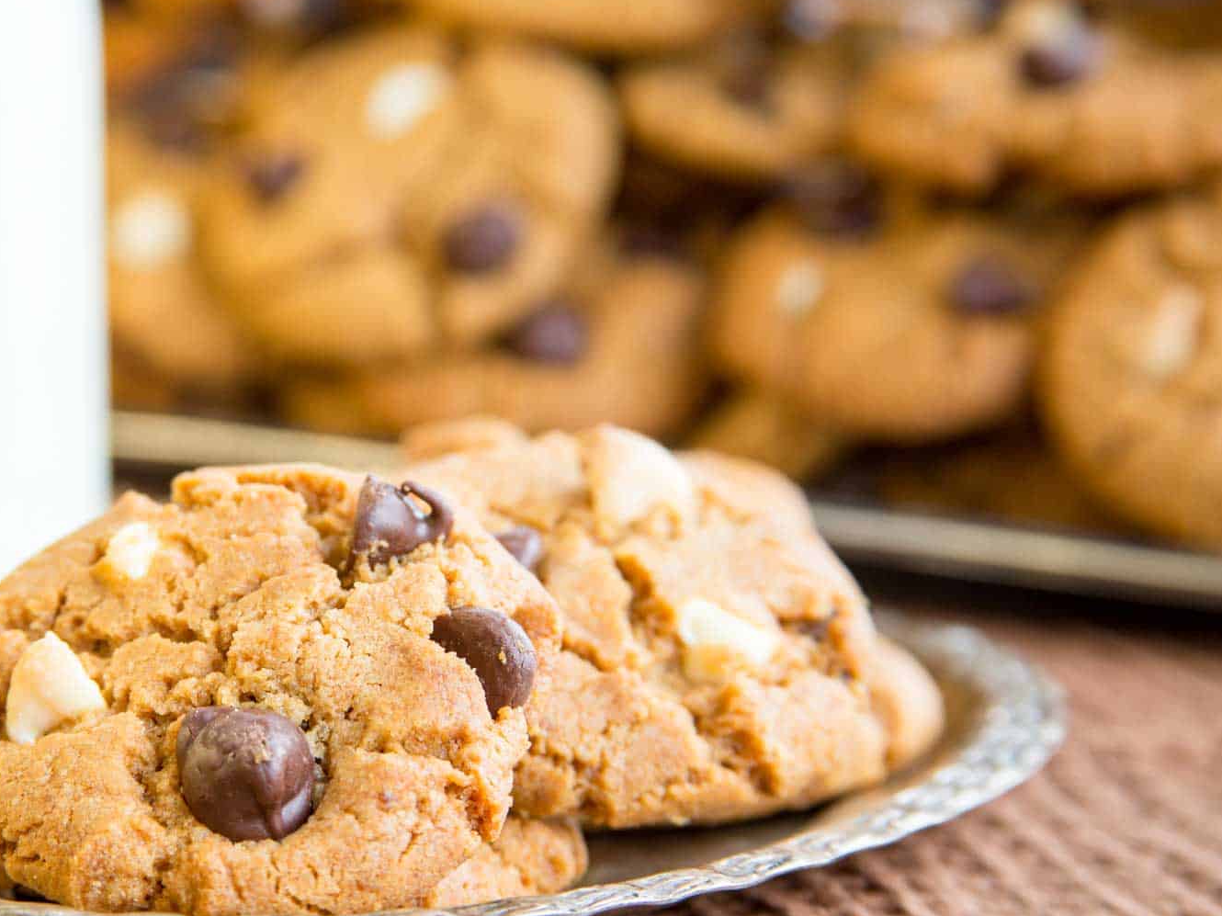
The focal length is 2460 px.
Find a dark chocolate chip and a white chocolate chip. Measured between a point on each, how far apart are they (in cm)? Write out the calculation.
Dark chocolate chip: pixel (244, 772), depth ≈ 22.3 cm
White chocolate chip: pixel (48, 691), depth ≈ 24.1 cm
Gap in the image plane ≈ 2.1 cm
Depth gap = 24.1 − 22.3 = 1.8 cm
Total distance = √(gap in the image plane² + depth gap²) = √(2.1² + 1.8²) = 2.8 cm
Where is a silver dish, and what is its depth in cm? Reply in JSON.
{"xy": [627, 867], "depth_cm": 25.2}
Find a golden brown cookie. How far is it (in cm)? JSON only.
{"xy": [240, 704], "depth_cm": 23.5}
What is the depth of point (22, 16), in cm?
33.3
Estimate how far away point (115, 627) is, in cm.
24.6
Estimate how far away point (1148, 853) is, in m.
0.285
